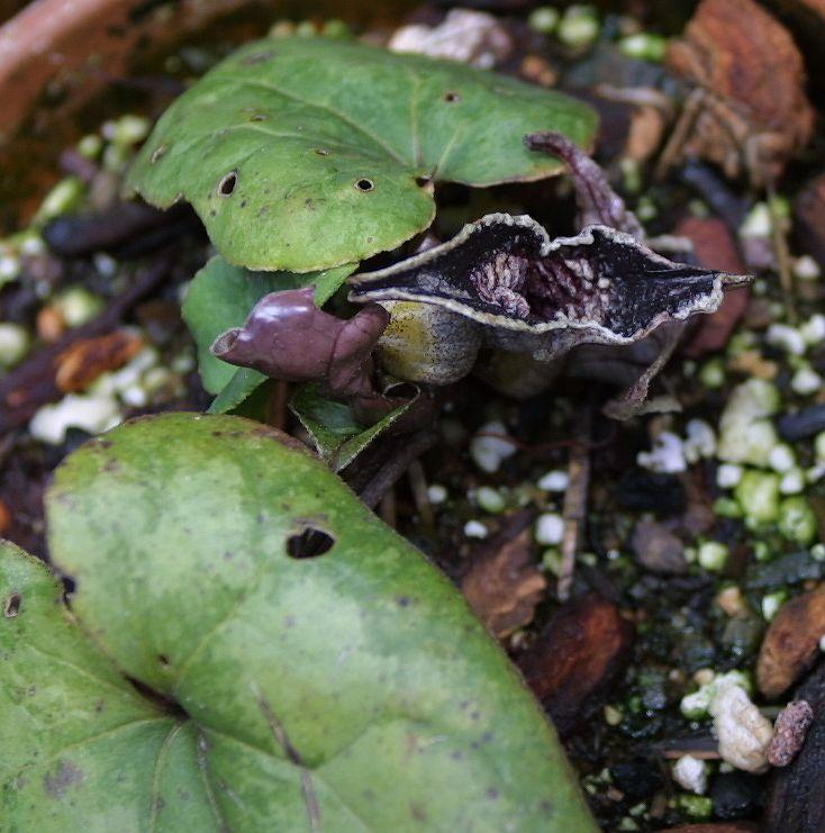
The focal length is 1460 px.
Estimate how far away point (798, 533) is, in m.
0.22
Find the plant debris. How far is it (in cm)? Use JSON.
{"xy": [505, 579], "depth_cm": 21.9}
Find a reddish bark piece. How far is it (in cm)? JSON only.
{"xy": [723, 260], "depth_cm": 23.7}
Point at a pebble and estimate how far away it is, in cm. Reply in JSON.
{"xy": [74, 417], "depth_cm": 24.5}
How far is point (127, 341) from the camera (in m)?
0.25
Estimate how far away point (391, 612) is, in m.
0.18
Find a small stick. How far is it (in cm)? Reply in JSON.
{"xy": [574, 503], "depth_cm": 22.3}
